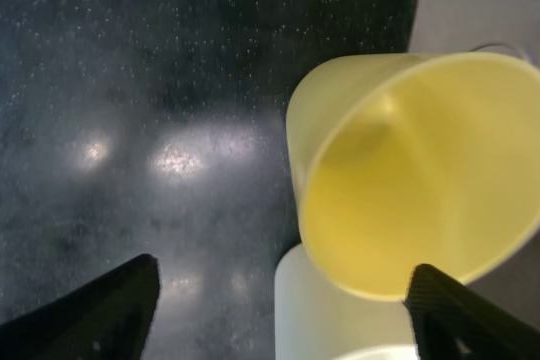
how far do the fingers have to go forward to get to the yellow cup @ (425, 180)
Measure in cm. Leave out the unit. 5.2
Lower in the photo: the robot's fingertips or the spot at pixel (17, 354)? the spot at pixel (17, 354)
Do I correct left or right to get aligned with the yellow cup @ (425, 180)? right
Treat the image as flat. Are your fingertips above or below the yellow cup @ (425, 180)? below
